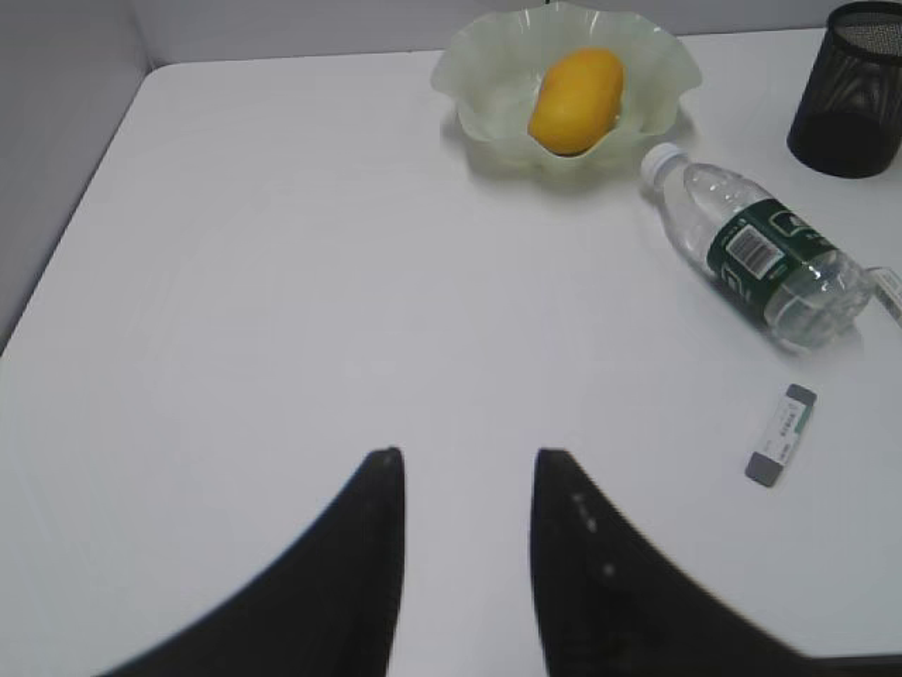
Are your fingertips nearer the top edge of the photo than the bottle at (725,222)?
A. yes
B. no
B.
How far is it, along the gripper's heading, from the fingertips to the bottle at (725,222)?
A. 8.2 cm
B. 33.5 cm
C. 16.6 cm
B.
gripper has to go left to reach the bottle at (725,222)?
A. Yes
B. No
B.
